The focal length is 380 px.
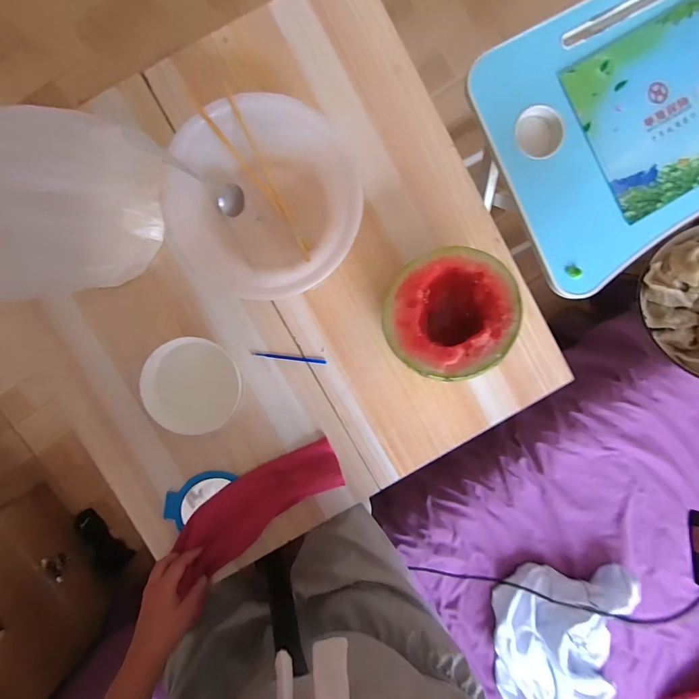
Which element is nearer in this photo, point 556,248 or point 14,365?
point 556,248

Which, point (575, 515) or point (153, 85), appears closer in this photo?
point (153, 85)

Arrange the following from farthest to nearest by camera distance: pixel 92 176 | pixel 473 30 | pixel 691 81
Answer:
pixel 473 30 > pixel 691 81 > pixel 92 176

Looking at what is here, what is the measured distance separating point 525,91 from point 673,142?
0.240 meters

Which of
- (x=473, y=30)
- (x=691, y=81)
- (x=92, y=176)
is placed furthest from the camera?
(x=473, y=30)

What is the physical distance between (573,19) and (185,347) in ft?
2.367

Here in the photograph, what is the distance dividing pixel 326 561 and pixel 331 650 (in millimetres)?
276

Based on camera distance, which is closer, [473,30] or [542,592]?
[542,592]

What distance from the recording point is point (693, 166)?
0.573 m

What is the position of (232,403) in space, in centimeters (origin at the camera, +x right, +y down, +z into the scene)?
(-15.4, 7.1, 49.5)

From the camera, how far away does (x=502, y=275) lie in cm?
44.3

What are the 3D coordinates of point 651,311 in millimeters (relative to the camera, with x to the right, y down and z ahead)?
(334, -42, 416)

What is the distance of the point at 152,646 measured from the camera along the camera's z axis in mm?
444

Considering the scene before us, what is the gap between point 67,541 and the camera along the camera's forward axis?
3.444 ft

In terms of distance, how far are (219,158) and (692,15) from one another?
722 millimetres

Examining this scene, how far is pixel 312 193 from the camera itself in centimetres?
53.6

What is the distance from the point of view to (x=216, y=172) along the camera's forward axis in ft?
1.624

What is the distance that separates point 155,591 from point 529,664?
642mm

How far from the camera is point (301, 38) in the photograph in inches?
20.59

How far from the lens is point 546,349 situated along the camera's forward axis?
580mm

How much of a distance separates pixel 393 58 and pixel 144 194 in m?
0.393

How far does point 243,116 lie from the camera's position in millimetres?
458

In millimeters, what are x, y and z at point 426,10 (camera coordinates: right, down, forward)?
(214, -938, 1041)
